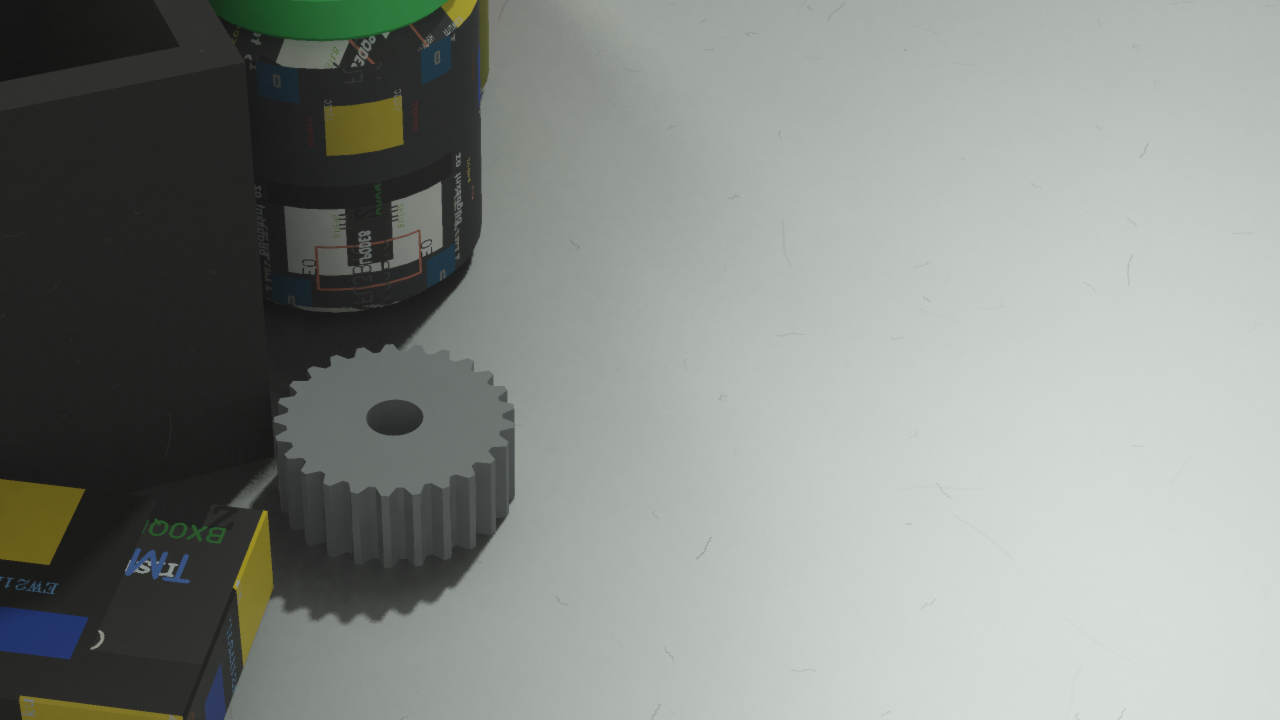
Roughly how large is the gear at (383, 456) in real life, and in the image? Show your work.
True span ≈ 5.9 cm
Edge pixels: (276, 456), (514, 456)
Span in pixels = 514 - 276 = 238 px
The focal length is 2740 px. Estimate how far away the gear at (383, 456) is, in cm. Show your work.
Depth = focal length * true span / span in pixels = 2740 * 5.9 / 238 = 67.9 cm
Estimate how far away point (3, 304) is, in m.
0.649
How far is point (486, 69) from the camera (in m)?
0.845
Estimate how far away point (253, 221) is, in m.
0.665
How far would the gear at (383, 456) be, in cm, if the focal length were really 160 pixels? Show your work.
Depth = focal length * true span / span in pixels = 160 * 5.9 / 238 = 4.0 cm
